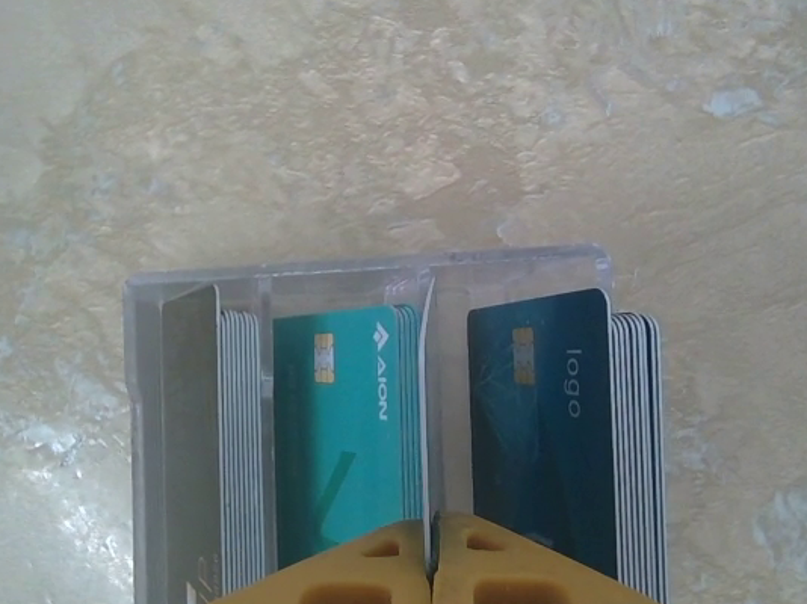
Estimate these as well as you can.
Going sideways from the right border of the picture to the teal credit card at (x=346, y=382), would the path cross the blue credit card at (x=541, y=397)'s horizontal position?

yes

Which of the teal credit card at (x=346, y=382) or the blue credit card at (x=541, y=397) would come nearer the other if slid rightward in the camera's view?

the teal credit card

